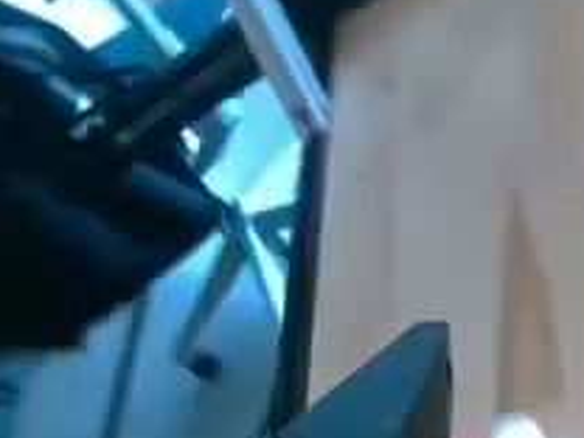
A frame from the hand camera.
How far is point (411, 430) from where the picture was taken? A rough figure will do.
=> Maybe 0.08 meters.
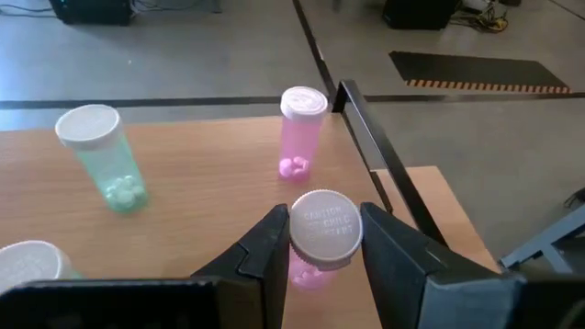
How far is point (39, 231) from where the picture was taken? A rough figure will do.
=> Maybe 0.17 meters.
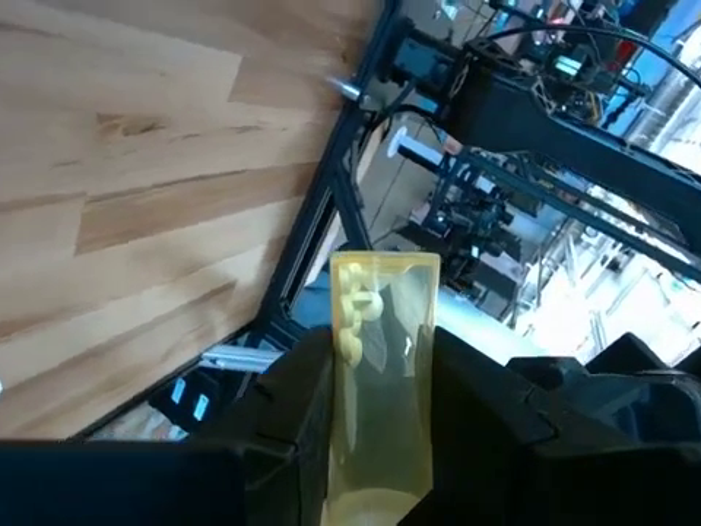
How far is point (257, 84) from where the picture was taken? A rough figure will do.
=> Maybe 0.35 meters.
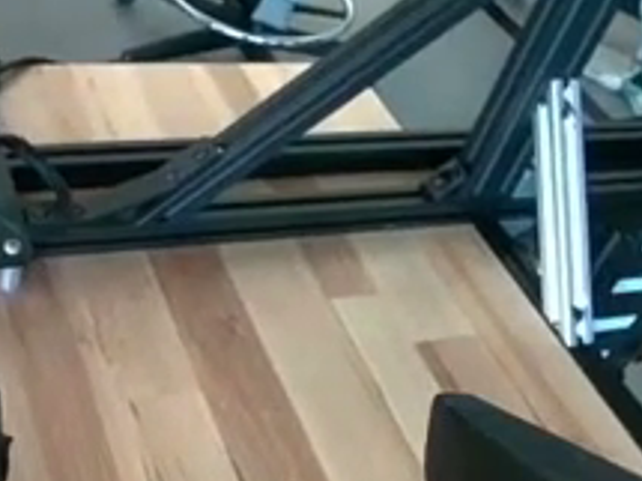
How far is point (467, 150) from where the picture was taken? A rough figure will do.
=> Maybe 0.63 meters.
